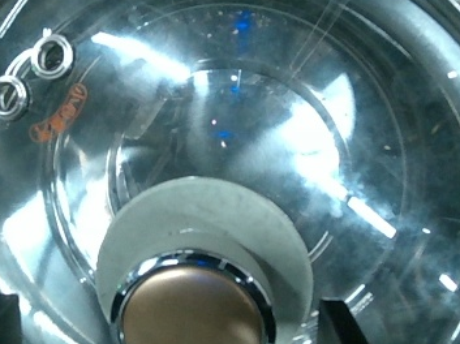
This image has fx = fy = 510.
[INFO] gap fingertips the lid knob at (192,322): 0.039 meters
